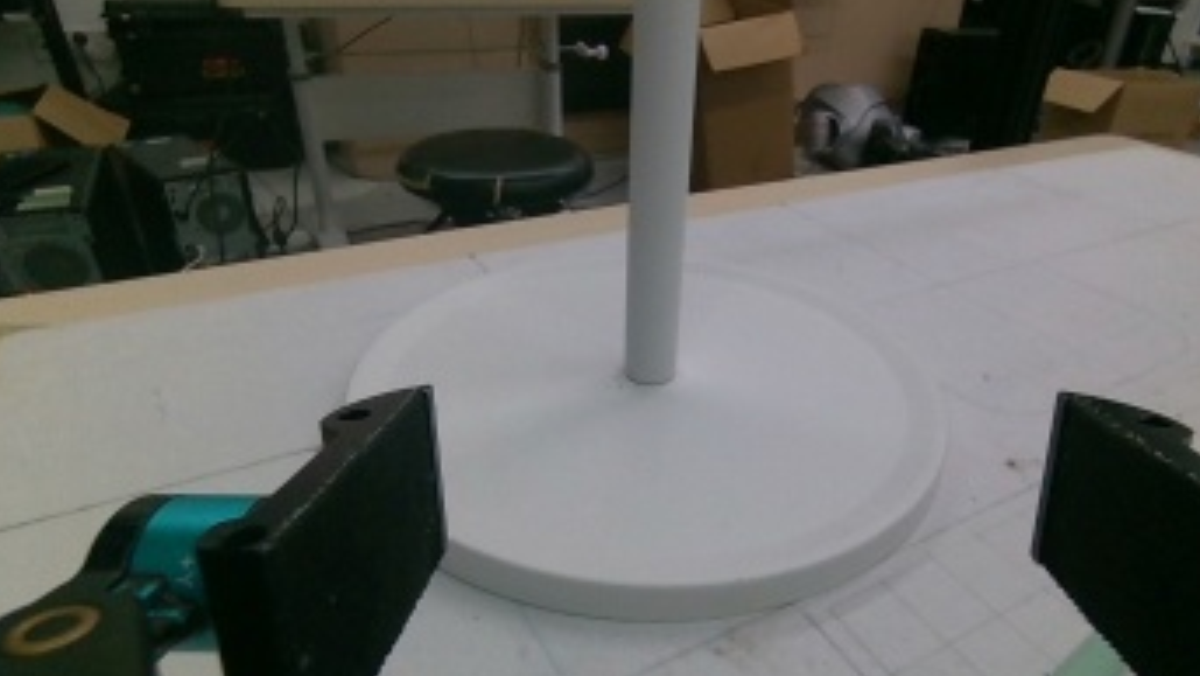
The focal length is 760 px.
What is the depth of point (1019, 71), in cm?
165.6
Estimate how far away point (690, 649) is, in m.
0.189
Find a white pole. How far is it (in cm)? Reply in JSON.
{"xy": [655, 285], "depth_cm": 25.2}
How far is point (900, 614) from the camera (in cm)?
20.2
